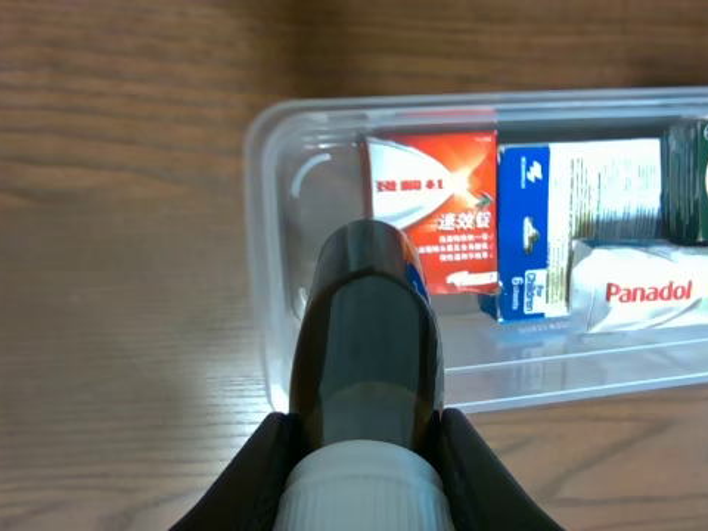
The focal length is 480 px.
width of the red box at (431, 170): 6.4 cm
the red box at (431, 170) range from camera: 24.2 cm
